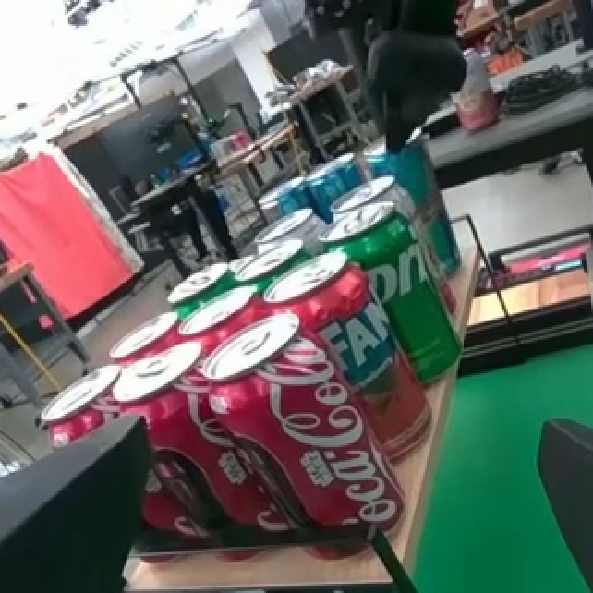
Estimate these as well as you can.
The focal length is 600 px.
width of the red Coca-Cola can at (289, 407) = 60 millimeters.
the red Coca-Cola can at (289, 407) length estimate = 112 millimeters.
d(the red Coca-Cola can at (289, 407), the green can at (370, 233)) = 151 millimeters.
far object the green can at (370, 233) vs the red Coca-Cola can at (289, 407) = The green can.
